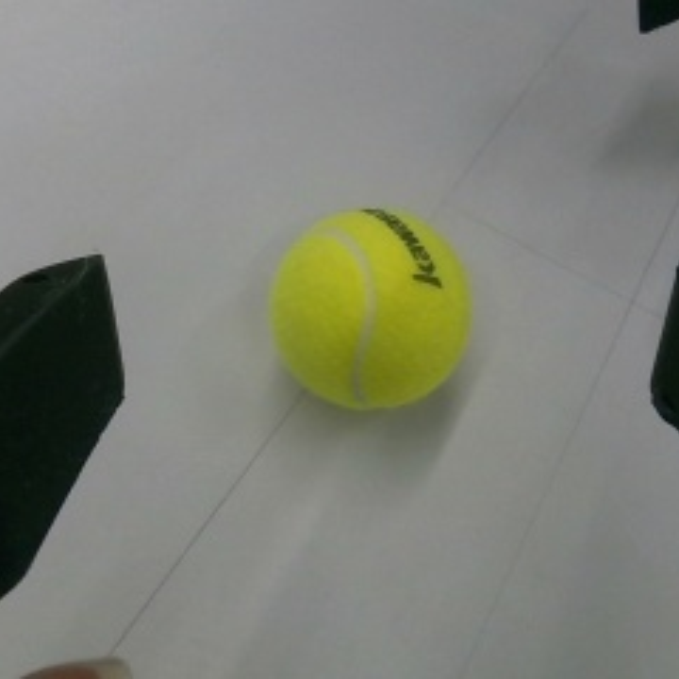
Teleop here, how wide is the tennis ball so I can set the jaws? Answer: The width across the tennis ball works out to 0.061 metres.
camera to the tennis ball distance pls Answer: Along the camera's viewing axis, the tennis ball is 0.177 metres out.
